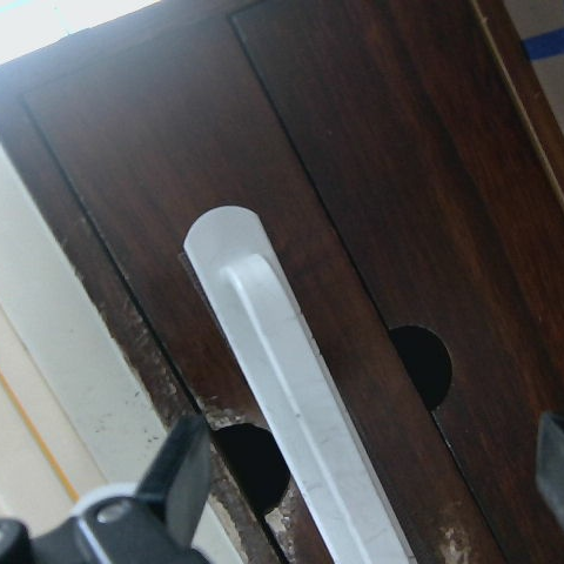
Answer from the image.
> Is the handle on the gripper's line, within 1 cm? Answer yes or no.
No
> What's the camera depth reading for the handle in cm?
18.0
